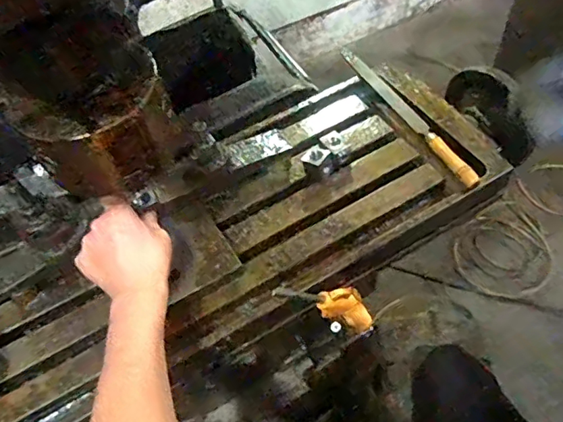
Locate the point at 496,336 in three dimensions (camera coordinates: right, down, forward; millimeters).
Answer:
(581, 340, 1359)

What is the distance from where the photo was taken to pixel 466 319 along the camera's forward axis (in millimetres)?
1372

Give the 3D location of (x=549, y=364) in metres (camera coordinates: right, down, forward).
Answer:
(0.702, 0.403, 1.318)

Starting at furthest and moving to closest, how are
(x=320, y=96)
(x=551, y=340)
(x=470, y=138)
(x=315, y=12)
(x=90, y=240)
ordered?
(x=315, y=12) > (x=551, y=340) > (x=320, y=96) > (x=470, y=138) > (x=90, y=240)

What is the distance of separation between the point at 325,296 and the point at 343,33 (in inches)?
70.41

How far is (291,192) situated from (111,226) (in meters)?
0.217

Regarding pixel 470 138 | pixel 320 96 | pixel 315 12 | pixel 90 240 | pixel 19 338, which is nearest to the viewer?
pixel 90 240

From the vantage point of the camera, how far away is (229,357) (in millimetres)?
643

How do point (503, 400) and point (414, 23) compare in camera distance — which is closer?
point (503, 400)

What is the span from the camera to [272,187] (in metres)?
0.590

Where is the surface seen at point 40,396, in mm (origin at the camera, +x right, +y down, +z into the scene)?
(-228, 176, 475)

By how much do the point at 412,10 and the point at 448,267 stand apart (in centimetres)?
125.1

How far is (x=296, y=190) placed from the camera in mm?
591

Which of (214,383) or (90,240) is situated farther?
(214,383)

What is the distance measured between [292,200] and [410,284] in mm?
933

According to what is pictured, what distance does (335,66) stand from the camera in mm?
2146

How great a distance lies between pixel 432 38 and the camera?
2.320m

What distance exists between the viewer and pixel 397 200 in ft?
1.859

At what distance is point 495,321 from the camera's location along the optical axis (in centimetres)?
138.1

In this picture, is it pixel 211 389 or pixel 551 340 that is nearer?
pixel 211 389

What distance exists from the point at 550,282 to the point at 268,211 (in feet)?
3.824

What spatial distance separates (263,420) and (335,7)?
5.759ft

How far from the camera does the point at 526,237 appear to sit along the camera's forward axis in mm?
1462
